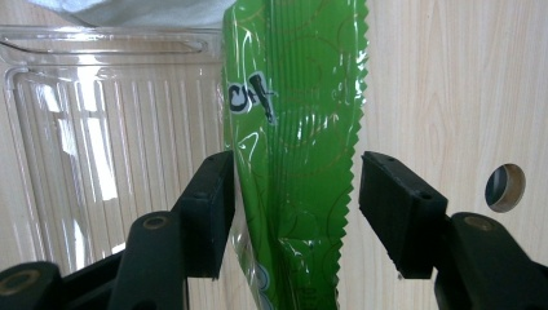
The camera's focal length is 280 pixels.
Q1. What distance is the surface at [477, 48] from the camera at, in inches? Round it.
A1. 9

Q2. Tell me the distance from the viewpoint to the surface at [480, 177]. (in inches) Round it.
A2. 10

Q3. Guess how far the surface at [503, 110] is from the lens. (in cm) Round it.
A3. 26

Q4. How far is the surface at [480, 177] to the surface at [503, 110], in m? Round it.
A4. 0.07

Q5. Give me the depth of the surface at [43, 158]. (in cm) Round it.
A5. 18

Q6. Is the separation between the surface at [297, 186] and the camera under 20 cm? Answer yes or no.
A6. Yes.

